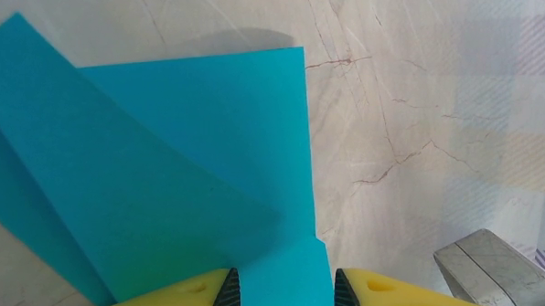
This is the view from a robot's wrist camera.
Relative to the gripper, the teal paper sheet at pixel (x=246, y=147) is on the left.
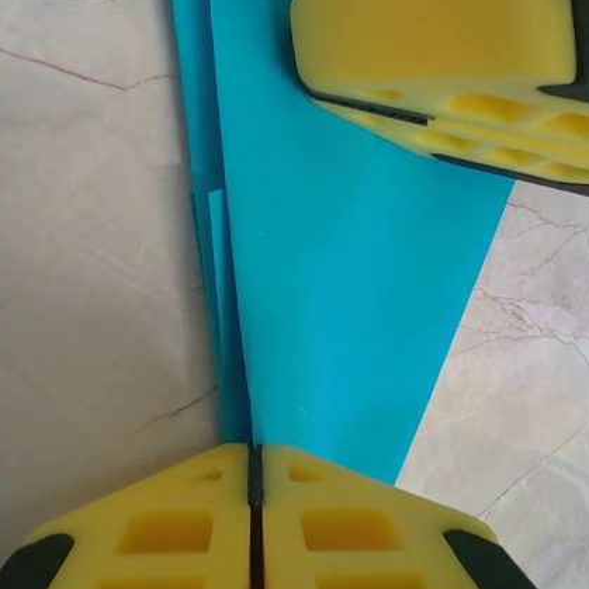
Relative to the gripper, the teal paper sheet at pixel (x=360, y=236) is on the right.
